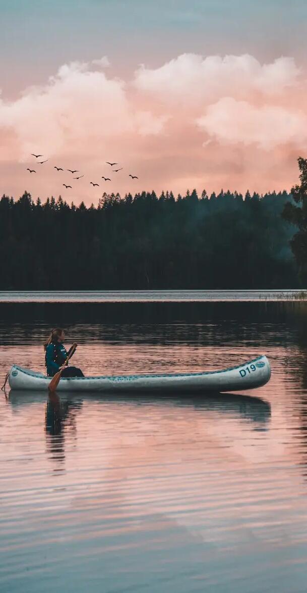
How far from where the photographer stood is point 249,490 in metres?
15.6

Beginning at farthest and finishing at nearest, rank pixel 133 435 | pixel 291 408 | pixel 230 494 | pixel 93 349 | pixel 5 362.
pixel 93 349 > pixel 5 362 > pixel 291 408 > pixel 133 435 > pixel 230 494

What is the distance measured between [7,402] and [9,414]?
287cm

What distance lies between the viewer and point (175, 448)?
19719 millimetres

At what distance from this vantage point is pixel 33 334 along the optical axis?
64.1m

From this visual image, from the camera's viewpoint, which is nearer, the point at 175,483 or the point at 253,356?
the point at 175,483

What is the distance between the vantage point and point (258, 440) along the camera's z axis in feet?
68.9

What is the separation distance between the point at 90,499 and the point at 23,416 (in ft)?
35.1

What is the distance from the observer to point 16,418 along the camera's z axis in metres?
25.1

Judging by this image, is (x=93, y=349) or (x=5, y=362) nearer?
(x=5, y=362)

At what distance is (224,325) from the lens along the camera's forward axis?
250 ft

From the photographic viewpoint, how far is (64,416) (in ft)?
82.7

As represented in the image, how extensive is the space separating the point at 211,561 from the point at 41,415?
1414 centimetres

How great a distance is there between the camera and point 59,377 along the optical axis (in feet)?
98.5

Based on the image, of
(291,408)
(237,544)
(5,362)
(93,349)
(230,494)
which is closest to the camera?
(237,544)

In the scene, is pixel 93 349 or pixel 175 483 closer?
pixel 175 483

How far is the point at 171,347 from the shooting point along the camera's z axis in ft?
167

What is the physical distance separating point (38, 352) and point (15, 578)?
36637 millimetres

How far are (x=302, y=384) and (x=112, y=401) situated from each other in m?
7.81

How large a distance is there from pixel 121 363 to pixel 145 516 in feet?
88.4

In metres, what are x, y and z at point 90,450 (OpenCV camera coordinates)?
(-1.27, 3.10, 19.55)

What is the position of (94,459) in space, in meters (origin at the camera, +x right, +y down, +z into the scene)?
(-1.13, 3.10, 18.52)

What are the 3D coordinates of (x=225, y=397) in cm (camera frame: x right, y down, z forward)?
(223, 311, 2994)
